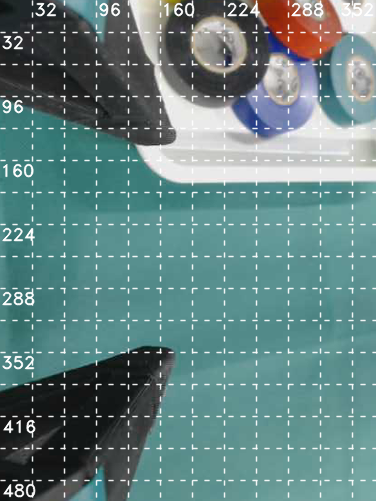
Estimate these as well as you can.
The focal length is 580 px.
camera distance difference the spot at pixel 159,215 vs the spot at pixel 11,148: 5.7 cm.
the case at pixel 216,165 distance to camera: 34.5 cm.
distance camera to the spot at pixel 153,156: 31.7 cm.
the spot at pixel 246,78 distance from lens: 36.4 cm.
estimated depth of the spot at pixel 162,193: 36.8 cm.
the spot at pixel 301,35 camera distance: 39.2 cm.
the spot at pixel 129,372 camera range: 14.1 cm.
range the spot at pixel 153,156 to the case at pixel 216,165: 4.6 cm.
